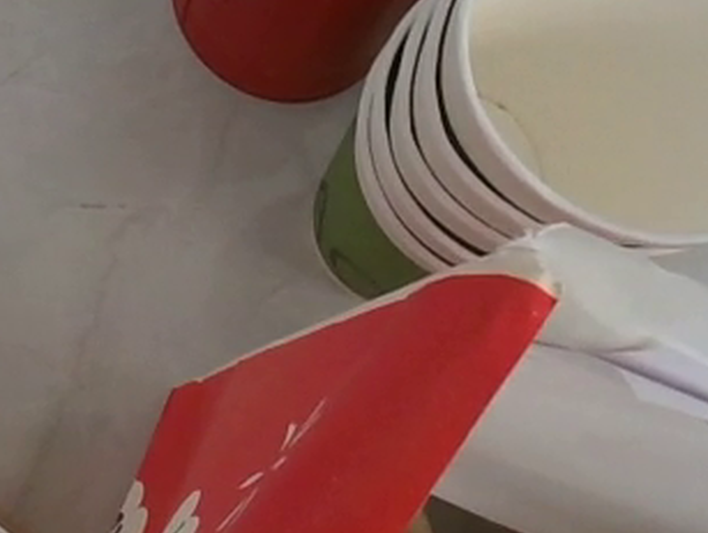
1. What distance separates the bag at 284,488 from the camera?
About 9.5 centimeters from the camera.
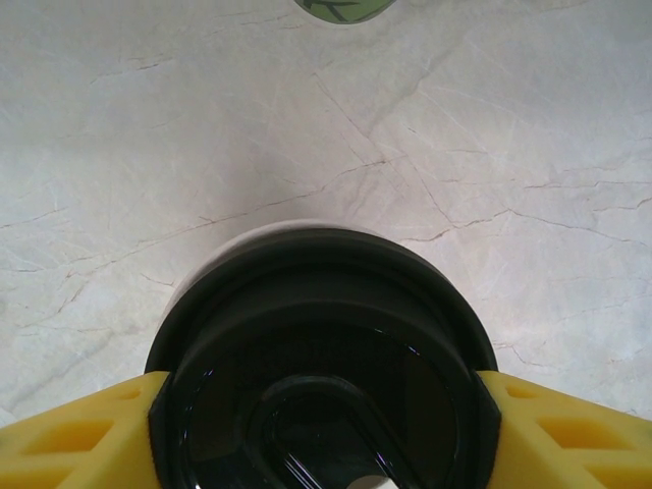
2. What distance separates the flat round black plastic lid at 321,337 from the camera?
About 8.3 centimeters from the camera.
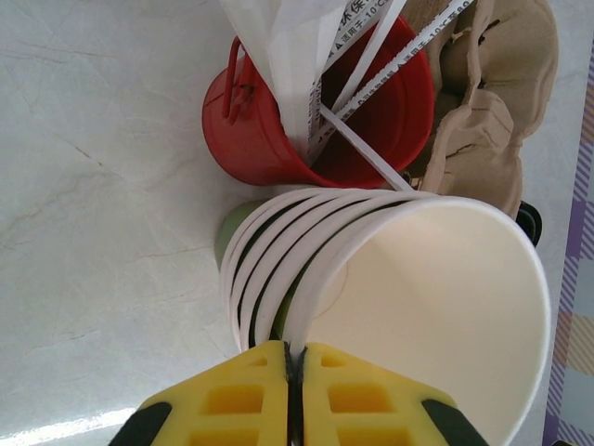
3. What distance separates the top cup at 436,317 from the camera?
About 14.6 centimeters from the camera.
